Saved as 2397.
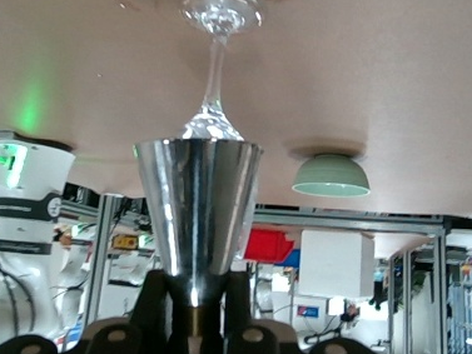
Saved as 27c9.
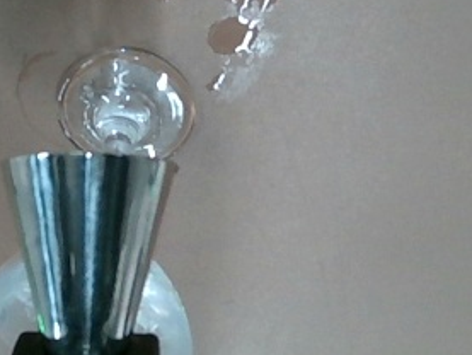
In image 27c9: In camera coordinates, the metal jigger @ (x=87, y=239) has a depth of 133 mm.
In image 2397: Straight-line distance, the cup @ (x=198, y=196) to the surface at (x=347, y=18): 296 mm.
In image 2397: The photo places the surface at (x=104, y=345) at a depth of 117 mm.
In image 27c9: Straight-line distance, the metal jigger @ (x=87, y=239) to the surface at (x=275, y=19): 185 mm.
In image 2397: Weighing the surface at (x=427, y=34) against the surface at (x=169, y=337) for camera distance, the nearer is the surface at (x=169, y=337).
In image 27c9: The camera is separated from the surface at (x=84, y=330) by 137 mm.
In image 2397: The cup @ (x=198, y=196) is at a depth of 135 mm.
